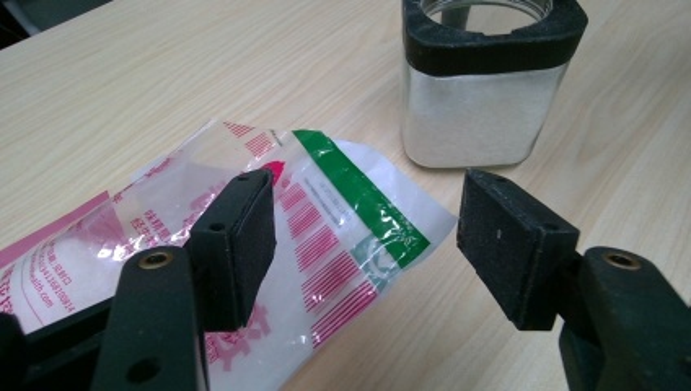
Is the point at (237, 92) farther from the camera than the jar at (479, 105), or is it the other way around? Reply in plain English.
Answer:
The point at (237, 92) is deeper.
Estimate the depth separation of the point at (299, 57) relative to the point at (207, 163). (in mm) Reply in plain English.
Answer:
Just about 151 millimeters.
Can you see whether the point at (56, 166) or the point at (567, 59) is farther from the camera? Reply in plain English.
Answer:
That's the point at (56, 166).
